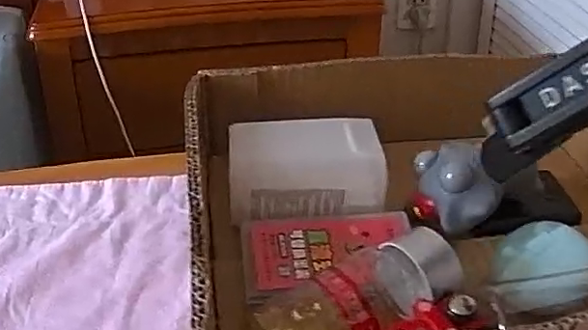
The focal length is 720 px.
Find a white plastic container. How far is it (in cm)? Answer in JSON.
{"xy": [286, 166], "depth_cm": 37.3}
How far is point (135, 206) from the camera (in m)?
0.43
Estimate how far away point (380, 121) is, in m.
0.46
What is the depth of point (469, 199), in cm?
35.2
